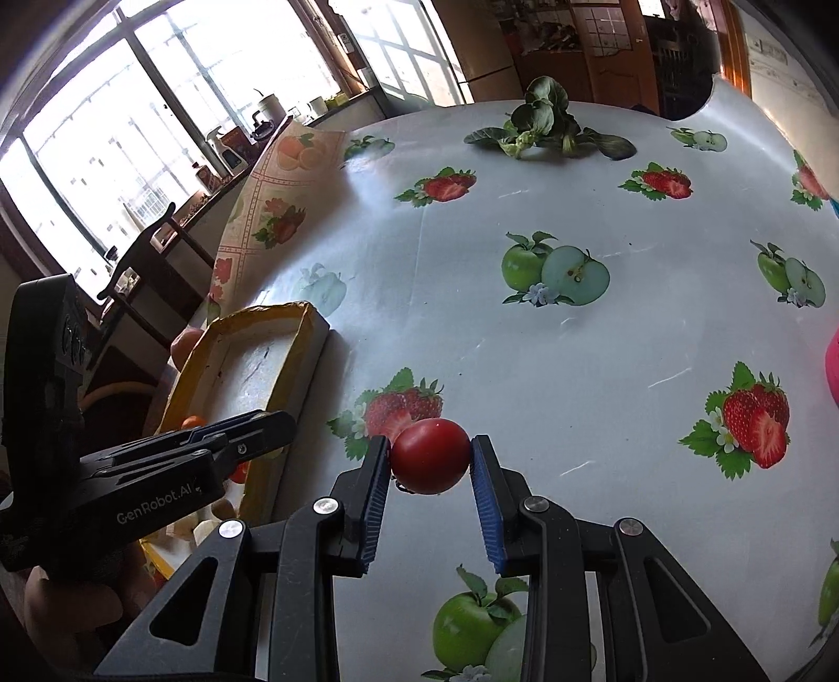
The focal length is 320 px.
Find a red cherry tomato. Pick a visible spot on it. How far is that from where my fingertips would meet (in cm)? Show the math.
Where the fingertips would meet: at (430, 449), depth ≈ 12.9 cm
Red cherry tomato: at (432, 453), depth ≈ 10.5 cm
Ahead = object depth - fingertip depth = 10.5 - 12.9 = -2.4 cm
Right of the fingertips ≈ 0.0 cm
Down from the fingertips ≈ -0.5 cm
Straight-line distance = √(ahead² + right² + down²) = √((-2.4)² + 0.0² + (-0.5)²) = 2.5 cm
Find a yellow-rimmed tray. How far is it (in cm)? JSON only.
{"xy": [255, 358], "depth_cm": 33.8}
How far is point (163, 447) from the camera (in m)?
0.134
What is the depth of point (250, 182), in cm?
38.9
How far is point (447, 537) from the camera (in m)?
0.169
